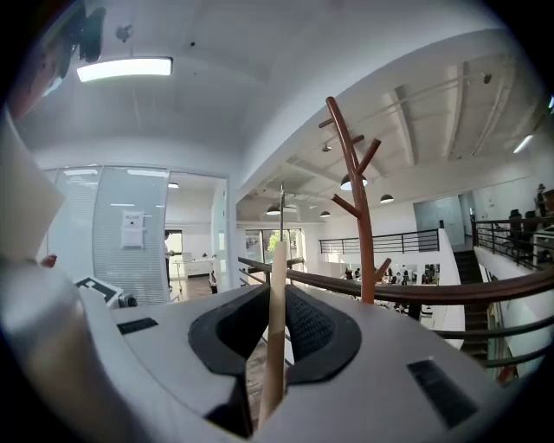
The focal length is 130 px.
Depth to the point at (232, 257), please.
6.7 ft.
Depth to the wooden bar seen at (278, 285), please.
0.4 ft.
From this vantage point, how far off is the point at (239, 182)?
7.3 ft.
please estimate depth for the coat rack seen at (361, 225)
0.9 ft.
Please identify which of the point at (389, 197) and the point at (215, 247) is nearest the camera.
The point at (215, 247).
Depth check: is the point at (361, 125) in front of the point at (349, 195) from the camera's point of view? Write 1 for yes and 0 for no.
1
Let me know the depth of the point at (237, 136).
7.8 ft.
